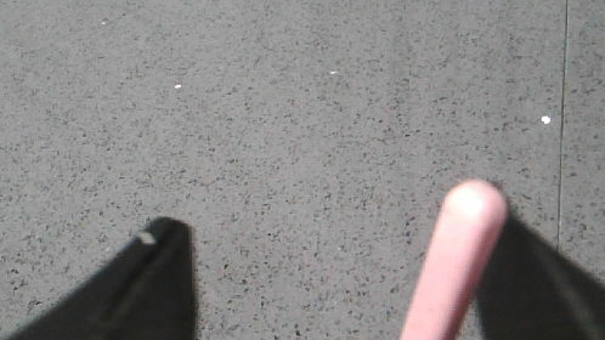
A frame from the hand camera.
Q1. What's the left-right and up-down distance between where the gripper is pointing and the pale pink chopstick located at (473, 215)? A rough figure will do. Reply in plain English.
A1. 1 inch to the right and 1 inch up in the gripper frame.

